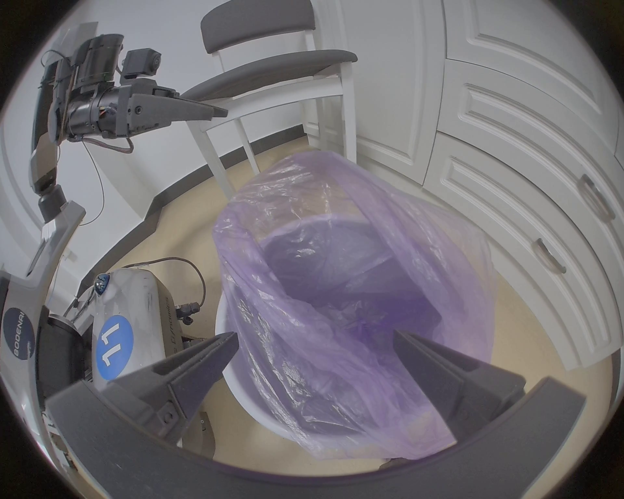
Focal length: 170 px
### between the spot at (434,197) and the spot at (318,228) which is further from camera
The spot at (434,197).

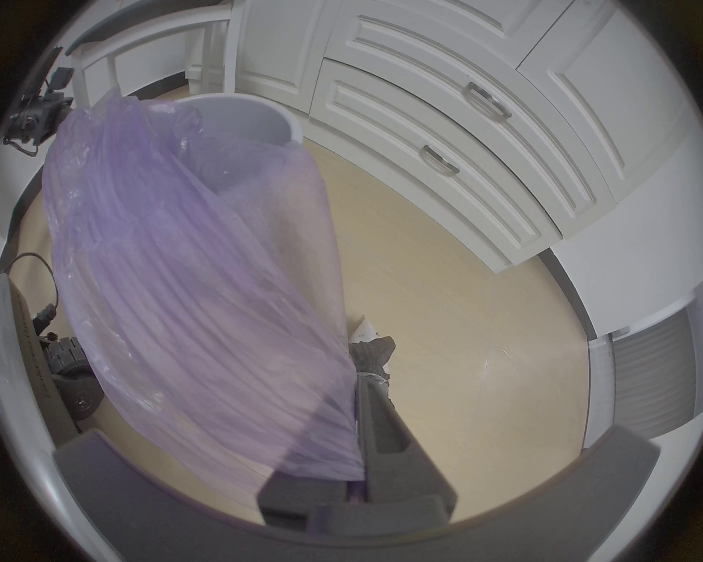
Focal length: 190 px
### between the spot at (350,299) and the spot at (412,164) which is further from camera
The spot at (412,164).

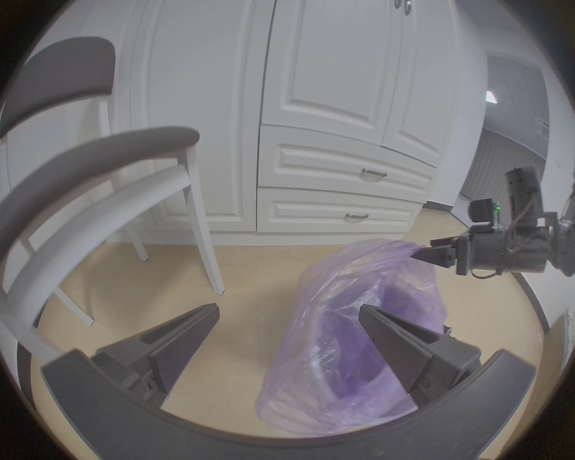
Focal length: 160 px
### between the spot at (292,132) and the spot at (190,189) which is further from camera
The spot at (292,132).

